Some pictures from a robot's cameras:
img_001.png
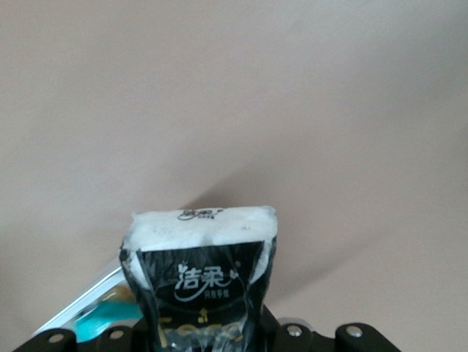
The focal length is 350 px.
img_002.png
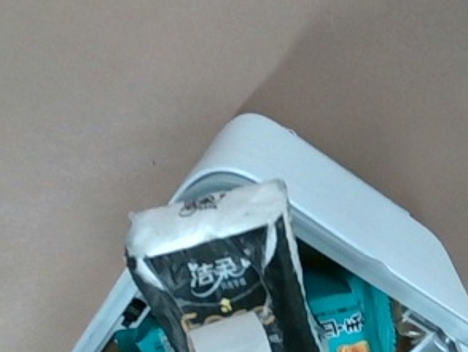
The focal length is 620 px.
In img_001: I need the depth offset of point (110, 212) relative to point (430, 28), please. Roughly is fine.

0.09 m more distance.

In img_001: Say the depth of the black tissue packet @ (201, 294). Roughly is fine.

I'd estimate 0.11 m.

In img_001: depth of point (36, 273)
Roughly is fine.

Its depth is about 0.45 m.

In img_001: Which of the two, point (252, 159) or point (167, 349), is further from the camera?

Point (252, 159) is the more distant one.

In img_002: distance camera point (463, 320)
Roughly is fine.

I'd estimate 0.22 m.

